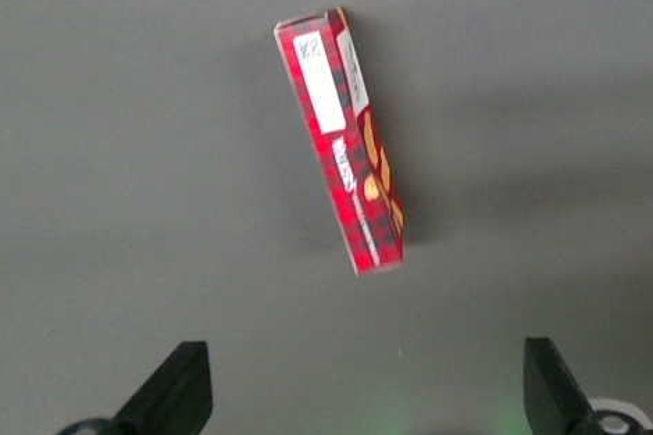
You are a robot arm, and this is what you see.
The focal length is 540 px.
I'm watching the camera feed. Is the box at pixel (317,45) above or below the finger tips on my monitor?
The box at pixel (317,45) appears above the finger tips in the picture.

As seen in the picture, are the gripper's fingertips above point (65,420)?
Yes.

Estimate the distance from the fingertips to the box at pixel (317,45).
Around 0.279 metres, I'd say.

